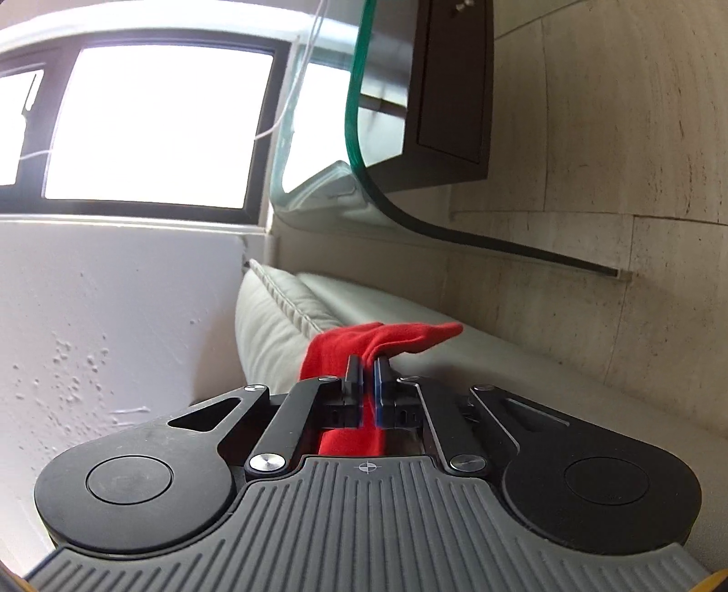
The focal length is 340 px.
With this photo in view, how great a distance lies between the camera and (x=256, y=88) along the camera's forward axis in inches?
26.32

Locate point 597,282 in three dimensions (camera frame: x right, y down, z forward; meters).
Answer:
(0.333, -0.009, 0.423)

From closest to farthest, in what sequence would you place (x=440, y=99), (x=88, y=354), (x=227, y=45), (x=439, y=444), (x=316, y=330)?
(x=439, y=444) < (x=316, y=330) < (x=440, y=99) < (x=88, y=354) < (x=227, y=45)

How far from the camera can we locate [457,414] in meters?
0.075

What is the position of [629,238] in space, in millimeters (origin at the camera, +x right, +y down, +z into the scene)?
(361, -70, 372)

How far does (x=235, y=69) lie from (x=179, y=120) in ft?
0.598

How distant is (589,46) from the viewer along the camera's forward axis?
0.384 metres

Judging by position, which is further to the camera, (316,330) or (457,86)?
(457,86)

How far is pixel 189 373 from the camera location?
23.56 inches

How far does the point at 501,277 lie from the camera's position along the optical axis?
0.617 m

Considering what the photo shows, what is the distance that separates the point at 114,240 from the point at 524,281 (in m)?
0.769

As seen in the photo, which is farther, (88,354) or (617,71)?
(88,354)

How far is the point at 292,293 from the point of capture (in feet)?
1.057

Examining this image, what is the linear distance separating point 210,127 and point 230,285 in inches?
14.74

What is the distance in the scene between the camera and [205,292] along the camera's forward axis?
0.592m

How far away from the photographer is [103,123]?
52.7cm

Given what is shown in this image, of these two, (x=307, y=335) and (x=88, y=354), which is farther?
(x=88, y=354)

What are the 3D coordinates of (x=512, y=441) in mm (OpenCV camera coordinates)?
(30, 33, 63)

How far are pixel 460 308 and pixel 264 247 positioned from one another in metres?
0.431

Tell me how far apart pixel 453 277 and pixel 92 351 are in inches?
31.93

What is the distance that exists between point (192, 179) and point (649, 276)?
86.0 centimetres

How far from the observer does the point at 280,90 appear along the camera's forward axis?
2.220 ft

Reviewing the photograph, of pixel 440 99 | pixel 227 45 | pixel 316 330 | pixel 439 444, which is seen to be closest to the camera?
pixel 439 444
